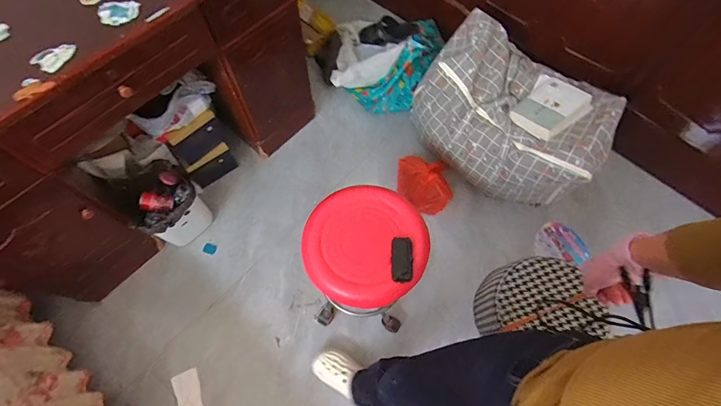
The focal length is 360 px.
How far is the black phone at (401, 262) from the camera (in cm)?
87.7
